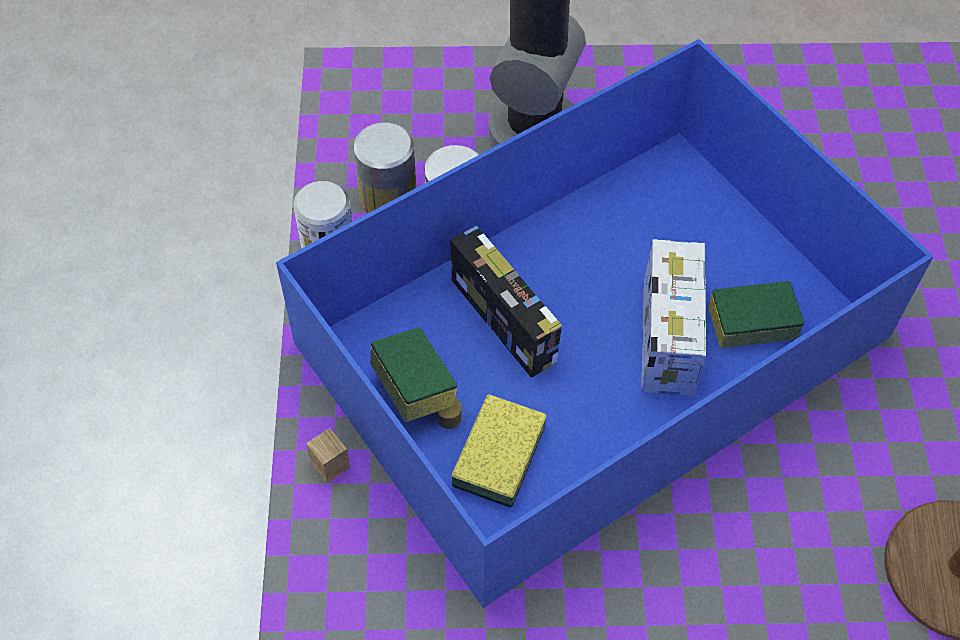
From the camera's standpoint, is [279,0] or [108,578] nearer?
[108,578]

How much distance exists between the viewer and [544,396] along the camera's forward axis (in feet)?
4.822

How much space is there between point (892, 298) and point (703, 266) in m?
0.212

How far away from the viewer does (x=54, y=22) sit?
109.27 inches

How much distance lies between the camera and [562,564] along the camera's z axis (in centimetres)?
136.1

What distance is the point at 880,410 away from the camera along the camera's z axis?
1466mm

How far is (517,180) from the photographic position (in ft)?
5.023

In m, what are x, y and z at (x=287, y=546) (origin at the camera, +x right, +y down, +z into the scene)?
(-0.210, 0.247, 1.370)

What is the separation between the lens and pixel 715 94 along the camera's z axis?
157.2 centimetres

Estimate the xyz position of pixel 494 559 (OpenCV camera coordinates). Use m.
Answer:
(0.014, 0.236, 1.237)

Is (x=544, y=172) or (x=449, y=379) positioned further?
(x=544, y=172)

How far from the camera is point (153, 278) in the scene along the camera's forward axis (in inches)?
94.82

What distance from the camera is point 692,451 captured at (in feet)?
4.503

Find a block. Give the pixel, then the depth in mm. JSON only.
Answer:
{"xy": [328, 455], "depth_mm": 1378}

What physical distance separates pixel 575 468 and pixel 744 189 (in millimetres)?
458

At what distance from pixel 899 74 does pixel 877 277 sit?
42.3 cm

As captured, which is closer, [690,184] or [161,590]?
[690,184]

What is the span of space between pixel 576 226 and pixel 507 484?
0.388 meters
